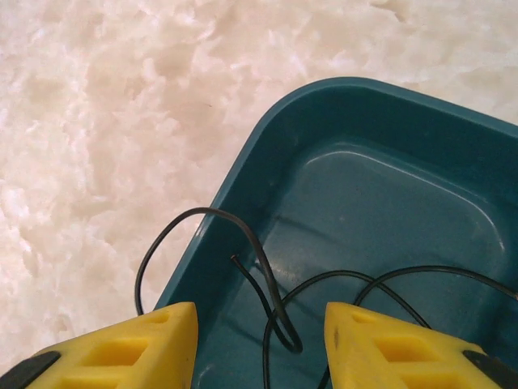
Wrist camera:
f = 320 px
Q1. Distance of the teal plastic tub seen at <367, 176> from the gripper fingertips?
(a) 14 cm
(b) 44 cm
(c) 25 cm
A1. (a) 14 cm

